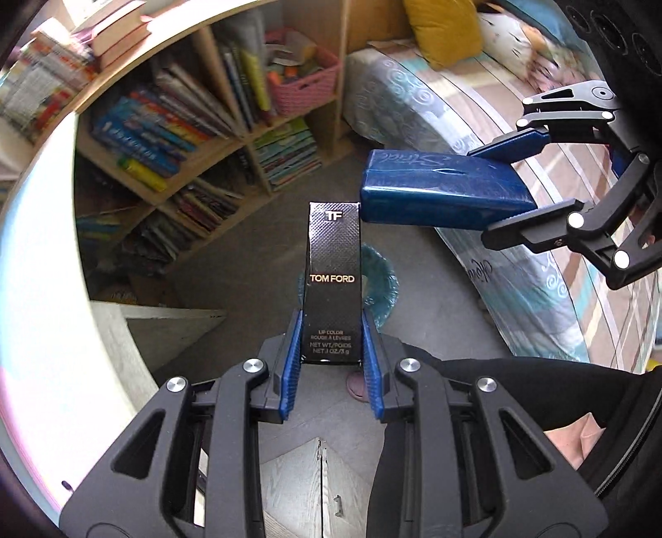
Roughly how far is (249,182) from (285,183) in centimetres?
15.3

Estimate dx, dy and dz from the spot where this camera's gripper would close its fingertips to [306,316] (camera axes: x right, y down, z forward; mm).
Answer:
(-11, -11, -20)

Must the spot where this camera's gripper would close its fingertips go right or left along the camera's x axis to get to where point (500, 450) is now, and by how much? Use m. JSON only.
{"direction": "right", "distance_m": 0.042}

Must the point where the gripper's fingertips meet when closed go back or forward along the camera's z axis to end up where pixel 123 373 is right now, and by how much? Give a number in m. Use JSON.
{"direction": "forward", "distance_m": 0.116}

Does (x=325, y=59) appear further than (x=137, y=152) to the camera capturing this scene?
Yes

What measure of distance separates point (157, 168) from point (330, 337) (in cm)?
61.4

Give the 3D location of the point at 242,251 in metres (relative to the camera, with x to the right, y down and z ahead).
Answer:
(-0.324, -0.042, 0.897)

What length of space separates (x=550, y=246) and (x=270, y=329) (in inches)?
33.44

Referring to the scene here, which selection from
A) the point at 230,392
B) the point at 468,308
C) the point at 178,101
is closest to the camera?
the point at 230,392

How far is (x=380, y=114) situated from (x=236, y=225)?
0.639m

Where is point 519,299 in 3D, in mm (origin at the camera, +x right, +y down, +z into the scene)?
(540, 106, 591)

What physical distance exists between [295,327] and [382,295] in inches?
22.96

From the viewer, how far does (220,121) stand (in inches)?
17.67

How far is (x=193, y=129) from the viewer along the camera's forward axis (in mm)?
492

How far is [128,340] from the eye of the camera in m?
0.273

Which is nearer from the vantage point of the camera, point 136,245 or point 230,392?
point 230,392

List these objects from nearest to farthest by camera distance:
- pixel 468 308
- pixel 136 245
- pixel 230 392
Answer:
pixel 230 392
pixel 136 245
pixel 468 308

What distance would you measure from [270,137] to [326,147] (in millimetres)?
313

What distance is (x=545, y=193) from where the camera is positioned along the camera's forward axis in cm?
51.6

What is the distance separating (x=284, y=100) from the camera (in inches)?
20.16

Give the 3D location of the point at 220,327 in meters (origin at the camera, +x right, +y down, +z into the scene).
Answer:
(-0.394, 0.228, 0.835)

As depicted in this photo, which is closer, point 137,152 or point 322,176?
point 137,152

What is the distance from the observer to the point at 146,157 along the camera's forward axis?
1.400 feet

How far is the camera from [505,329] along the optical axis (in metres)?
0.720

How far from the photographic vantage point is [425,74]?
1.873ft

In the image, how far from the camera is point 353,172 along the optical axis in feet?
3.222

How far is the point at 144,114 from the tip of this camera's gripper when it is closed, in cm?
55.9
